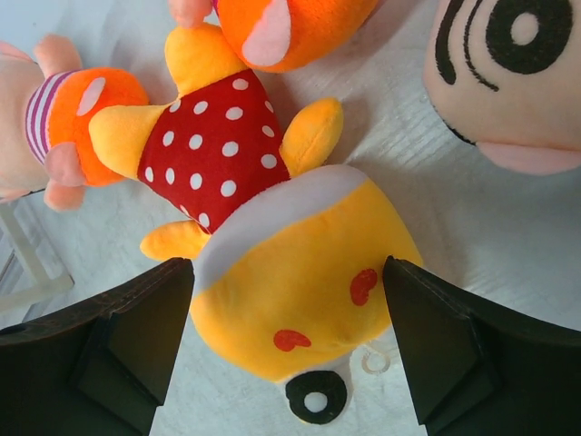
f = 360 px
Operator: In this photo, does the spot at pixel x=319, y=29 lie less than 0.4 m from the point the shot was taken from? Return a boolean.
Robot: True
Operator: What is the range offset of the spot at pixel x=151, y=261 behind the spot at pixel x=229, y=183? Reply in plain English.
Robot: Estimated 0.142 m.
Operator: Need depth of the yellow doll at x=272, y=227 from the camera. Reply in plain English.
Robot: Somewhere near 0.143 m.
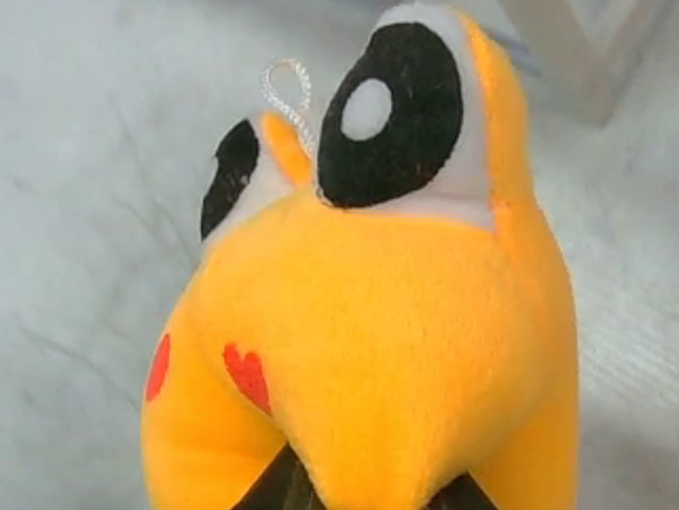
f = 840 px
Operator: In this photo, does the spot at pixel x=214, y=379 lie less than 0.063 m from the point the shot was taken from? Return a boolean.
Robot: False
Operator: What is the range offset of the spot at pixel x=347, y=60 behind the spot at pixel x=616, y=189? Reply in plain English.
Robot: Estimated 0.087 m.
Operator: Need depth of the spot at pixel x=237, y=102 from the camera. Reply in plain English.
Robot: Somewhere near 0.455 m.
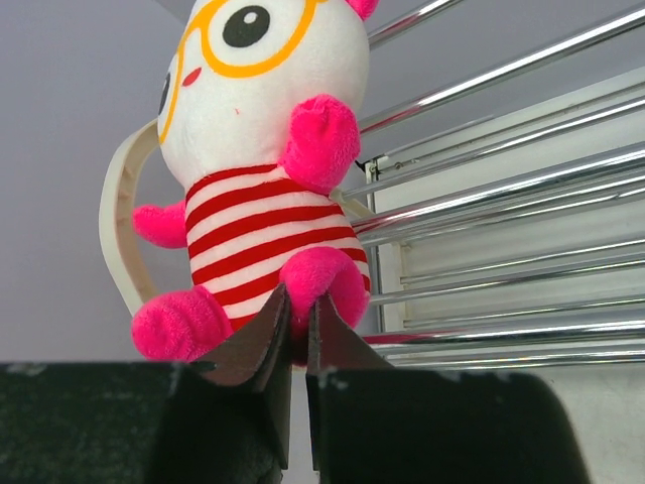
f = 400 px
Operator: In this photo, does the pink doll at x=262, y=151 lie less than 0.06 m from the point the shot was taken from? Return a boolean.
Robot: False
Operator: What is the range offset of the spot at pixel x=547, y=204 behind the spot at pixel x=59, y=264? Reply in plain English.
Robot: Estimated 0.233 m.
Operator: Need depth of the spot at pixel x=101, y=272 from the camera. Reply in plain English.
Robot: Somewhere near 0.260 m.
